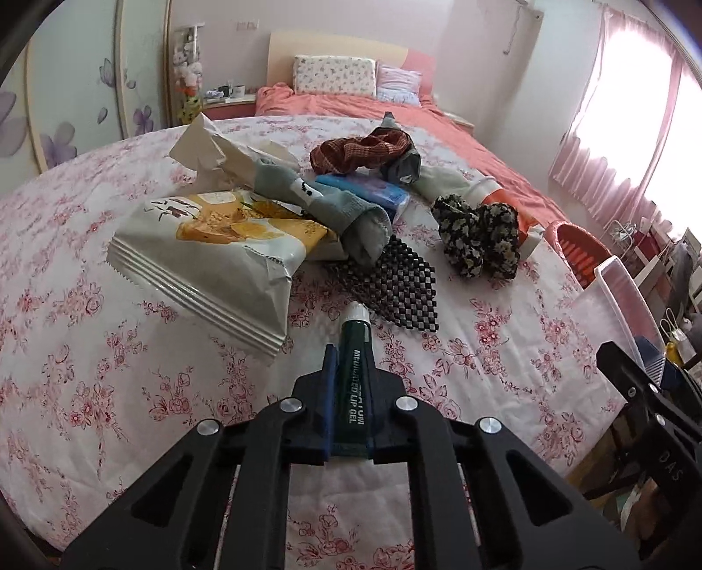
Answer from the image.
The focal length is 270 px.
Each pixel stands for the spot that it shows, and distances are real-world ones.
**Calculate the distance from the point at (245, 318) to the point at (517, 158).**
Roughly 332.2 cm.

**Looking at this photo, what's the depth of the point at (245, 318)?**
Roughly 8.5 cm.

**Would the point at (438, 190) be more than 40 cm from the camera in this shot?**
No.

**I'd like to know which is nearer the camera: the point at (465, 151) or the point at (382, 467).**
The point at (382, 467).

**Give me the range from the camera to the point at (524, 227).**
Roughly 22.0 cm.

